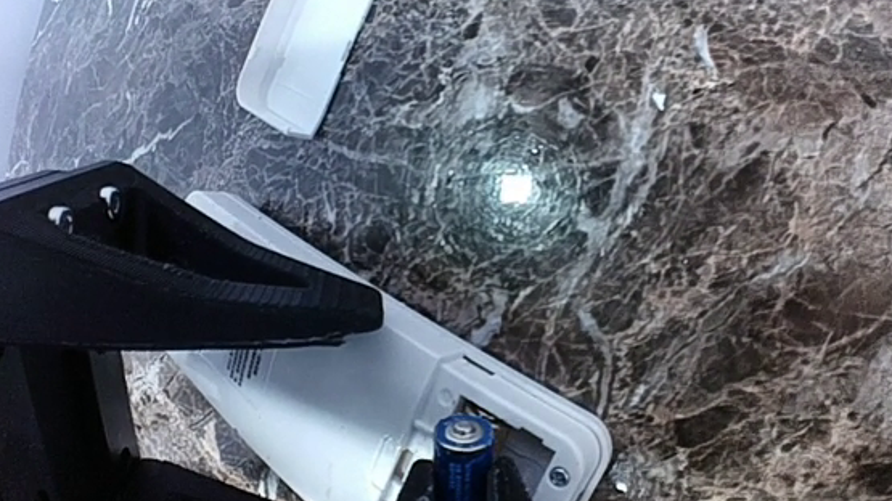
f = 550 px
If you subtract the horizontal image position of the blue battery at (463, 445) from that of the small screw at (110, 193), measured from the left edge, is the result positive? no
If a person described the small screw at (110, 193) as being to the left of the blue battery at (463, 445) here, did they make an error? no
